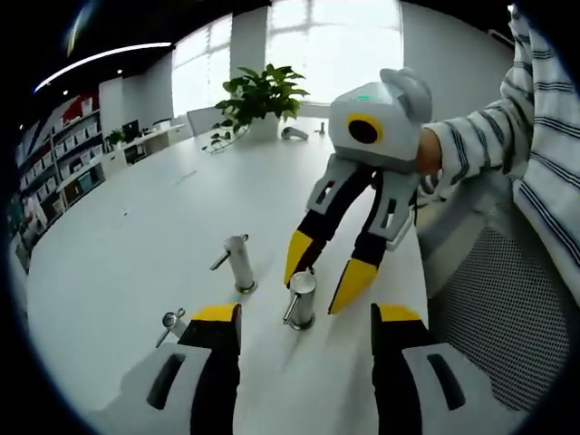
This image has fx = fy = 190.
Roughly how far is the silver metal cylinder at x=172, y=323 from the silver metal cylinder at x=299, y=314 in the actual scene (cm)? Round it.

They're about 10 cm apart.

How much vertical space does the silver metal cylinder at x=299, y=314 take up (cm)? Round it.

I'd say 7 cm.

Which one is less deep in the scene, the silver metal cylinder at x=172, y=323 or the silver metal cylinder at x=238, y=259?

The silver metal cylinder at x=172, y=323, by the look of it.

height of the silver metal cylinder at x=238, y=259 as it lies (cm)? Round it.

Its top is 7 cm up.

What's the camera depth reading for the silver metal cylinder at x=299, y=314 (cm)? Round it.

It's roughly 15 cm from the lens.

